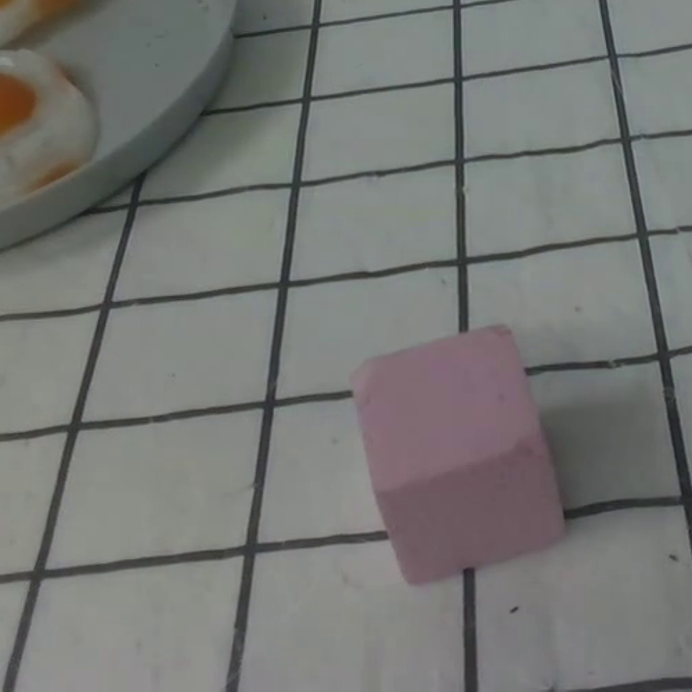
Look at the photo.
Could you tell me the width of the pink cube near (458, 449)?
35 mm

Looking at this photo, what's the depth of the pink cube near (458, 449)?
242 mm

